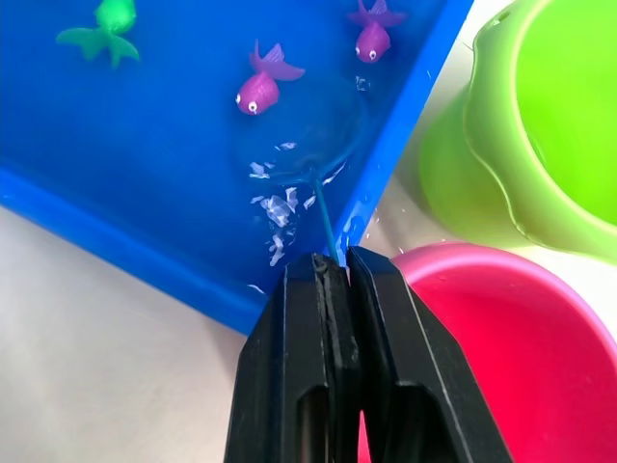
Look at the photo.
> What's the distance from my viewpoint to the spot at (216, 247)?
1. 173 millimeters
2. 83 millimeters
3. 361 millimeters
1.
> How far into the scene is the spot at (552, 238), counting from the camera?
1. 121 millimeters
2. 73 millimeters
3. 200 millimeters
1.
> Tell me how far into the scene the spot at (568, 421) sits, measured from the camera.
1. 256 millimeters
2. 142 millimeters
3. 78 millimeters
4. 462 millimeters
2.
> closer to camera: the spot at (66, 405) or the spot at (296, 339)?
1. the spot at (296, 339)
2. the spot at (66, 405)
1.
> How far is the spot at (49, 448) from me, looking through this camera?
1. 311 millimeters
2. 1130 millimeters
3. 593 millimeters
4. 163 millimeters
4.
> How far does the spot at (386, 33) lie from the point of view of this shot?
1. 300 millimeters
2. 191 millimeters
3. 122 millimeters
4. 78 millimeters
2.
